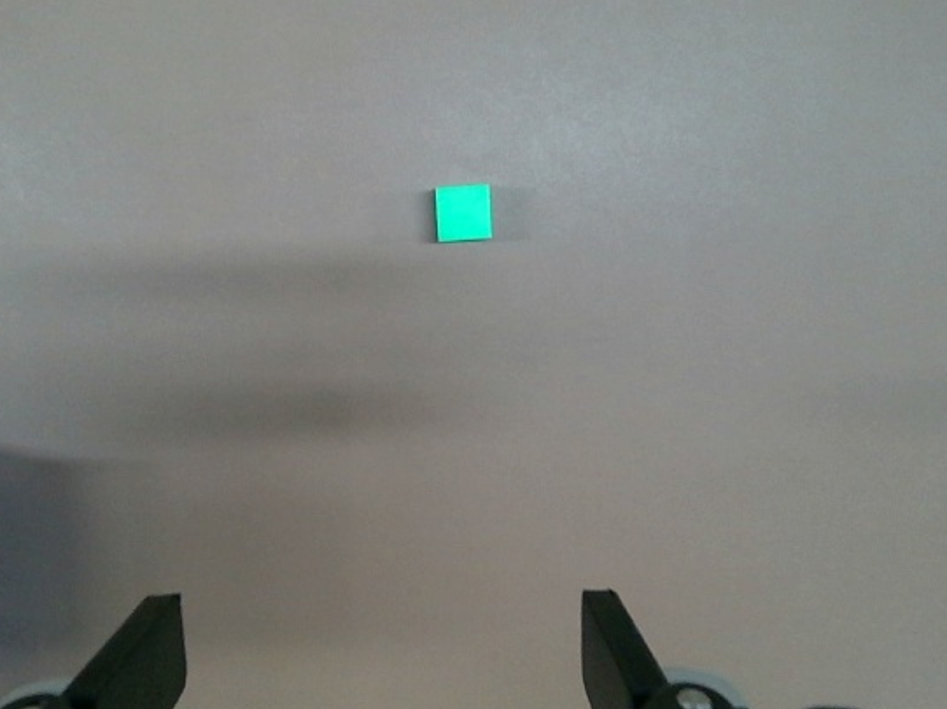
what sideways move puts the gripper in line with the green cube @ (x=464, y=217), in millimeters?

Right 37 mm.

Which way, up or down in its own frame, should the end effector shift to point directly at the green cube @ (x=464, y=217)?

Up.

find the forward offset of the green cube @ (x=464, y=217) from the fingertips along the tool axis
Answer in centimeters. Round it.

29 cm.

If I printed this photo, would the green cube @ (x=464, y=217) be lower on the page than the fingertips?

No.

